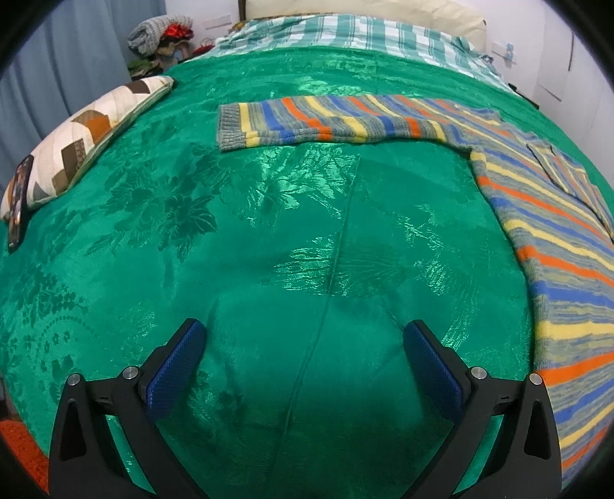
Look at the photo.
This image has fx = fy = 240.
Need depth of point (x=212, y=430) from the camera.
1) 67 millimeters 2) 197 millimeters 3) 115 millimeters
1) 67 millimeters
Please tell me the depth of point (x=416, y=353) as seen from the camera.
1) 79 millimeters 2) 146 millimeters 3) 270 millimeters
1) 79 millimeters
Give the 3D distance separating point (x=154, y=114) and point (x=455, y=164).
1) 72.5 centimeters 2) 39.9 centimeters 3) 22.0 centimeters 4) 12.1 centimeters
2) 39.9 centimeters
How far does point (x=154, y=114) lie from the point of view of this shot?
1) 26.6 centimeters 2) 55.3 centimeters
1) 26.6 centimeters
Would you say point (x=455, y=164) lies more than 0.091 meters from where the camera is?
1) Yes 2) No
1) Yes
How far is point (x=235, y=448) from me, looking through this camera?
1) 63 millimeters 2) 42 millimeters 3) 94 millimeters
1) 63 millimeters
